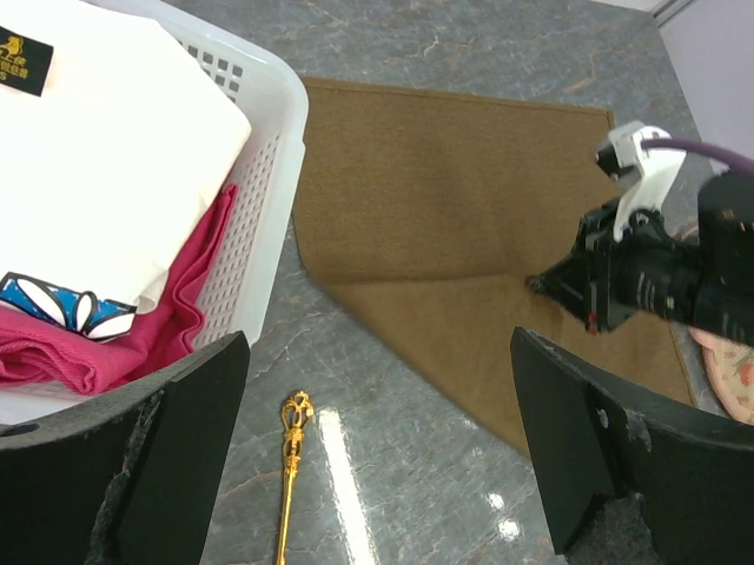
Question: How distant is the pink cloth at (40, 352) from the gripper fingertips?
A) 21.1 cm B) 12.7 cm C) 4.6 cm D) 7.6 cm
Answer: A

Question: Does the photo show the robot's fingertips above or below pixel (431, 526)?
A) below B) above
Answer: B

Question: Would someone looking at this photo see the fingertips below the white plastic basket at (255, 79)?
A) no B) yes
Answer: B

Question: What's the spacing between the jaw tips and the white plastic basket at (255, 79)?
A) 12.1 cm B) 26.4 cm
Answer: B

